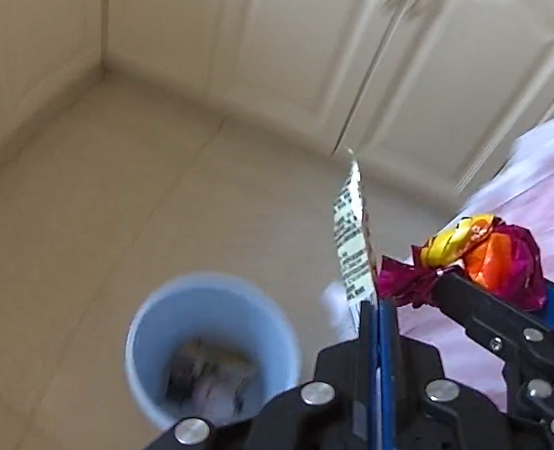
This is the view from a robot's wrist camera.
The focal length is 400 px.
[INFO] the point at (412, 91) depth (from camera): 858mm
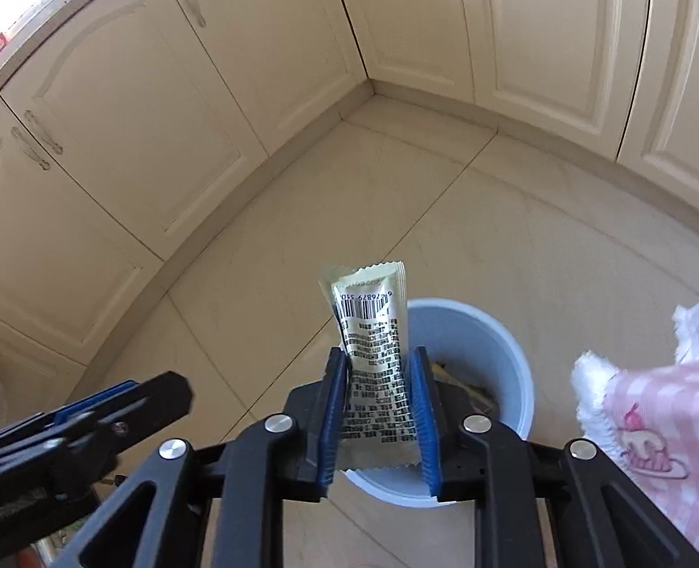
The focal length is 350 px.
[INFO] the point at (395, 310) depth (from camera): 124mm
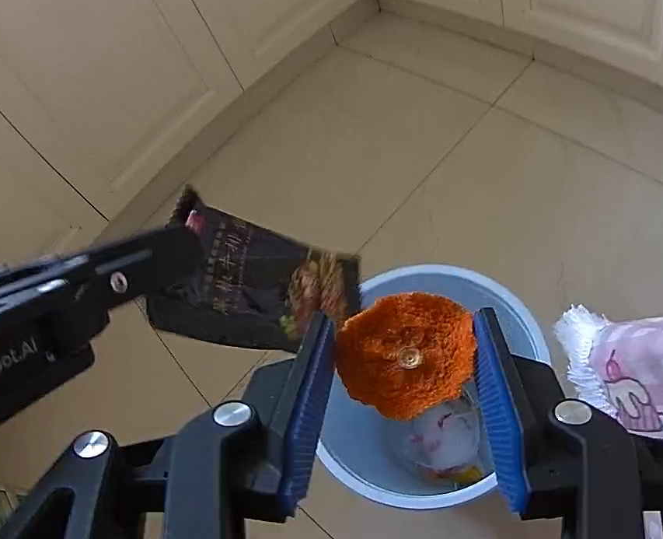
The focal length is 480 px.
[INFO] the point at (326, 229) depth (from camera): 893mm
